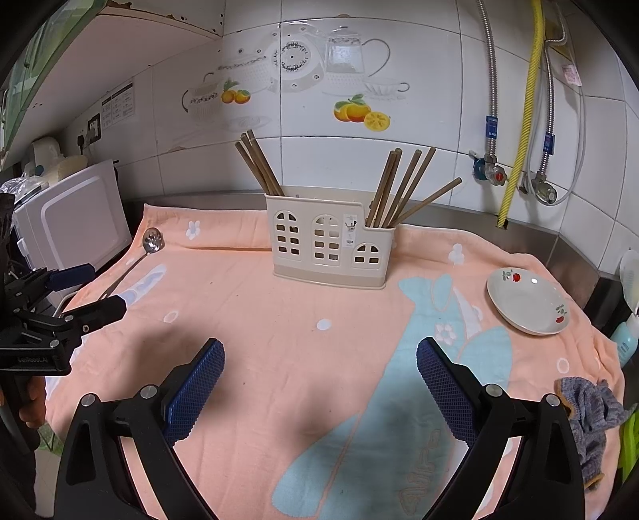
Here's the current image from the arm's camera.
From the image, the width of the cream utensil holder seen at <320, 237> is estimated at 0.186 meters.
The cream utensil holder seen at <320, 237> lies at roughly 0.355 meters from the camera.
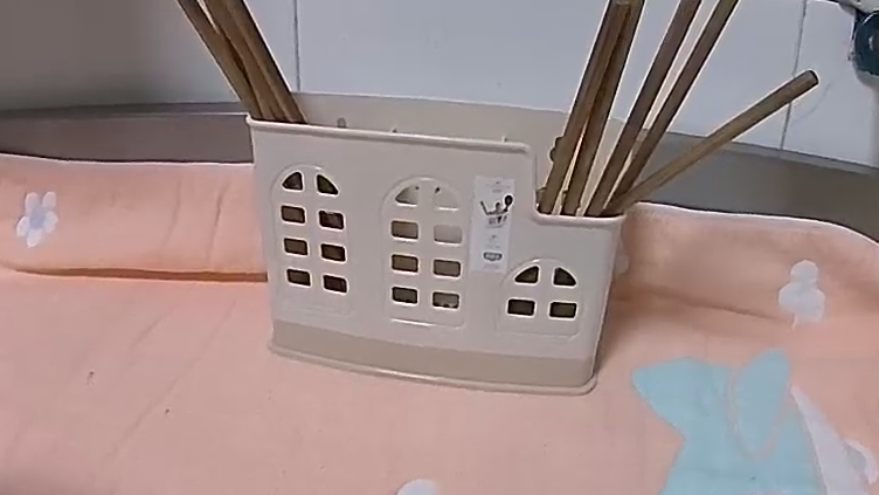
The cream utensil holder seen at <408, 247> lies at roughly 0.361 meters from the camera.
